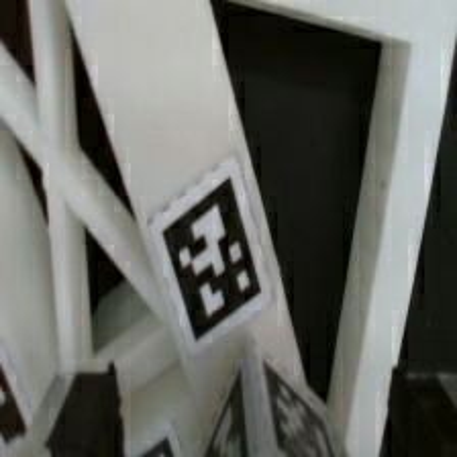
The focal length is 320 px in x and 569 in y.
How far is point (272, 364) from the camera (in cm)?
8.3
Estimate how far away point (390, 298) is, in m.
0.163
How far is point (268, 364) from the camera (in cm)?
8.2
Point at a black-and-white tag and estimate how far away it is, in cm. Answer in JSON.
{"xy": [207, 241], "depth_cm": 8.3}
